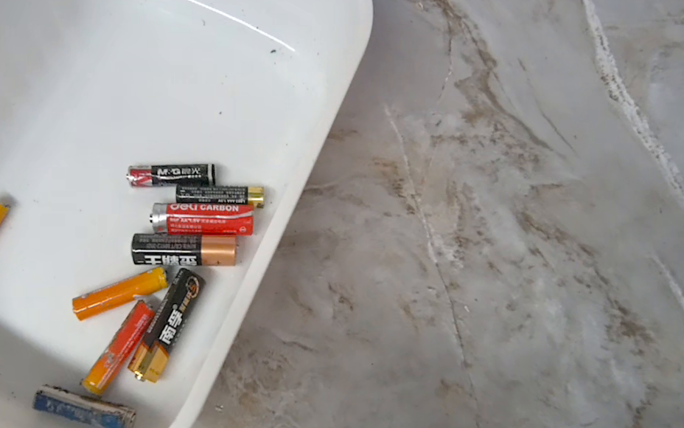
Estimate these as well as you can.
Question: Roughly how far is point [491, 240] from point [319, 404] in the actual scene?
1) 86 cm
2) 44 cm
3) 12 cm
4) 23 cm
Answer: 3

Question: please estimate depth for point [576, 359]
1) 26 cm
2) 39 cm
Answer: 1

Question: Say whether point [491, 240] is located less than 60 cm from the camera that shot this.
1) No
2) Yes
Answer: 2

Question: point [319, 404] or point [85, 61] nearer to camera
1) point [319, 404]
2) point [85, 61]
Answer: 1

Question: How far is point [592, 369] from where the picture was taken?
1) 13 cm
2) 26 cm
Answer: 2

Question: Camera-to-point [201, 396] range?
1) 15 cm
2) 3 cm
3) 7 cm
4) 33 cm
Answer: 1

Question: Report the depth value at point [306, 329].
1) 40 cm
2) 8 cm
3) 24 cm
4) 14 cm
Answer: 3

Question: How far is point [201, 396] located from point [85, 61]?
1) 40 cm
2) 28 cm
3) 59 cm
4) 19 cm
Answer: 4

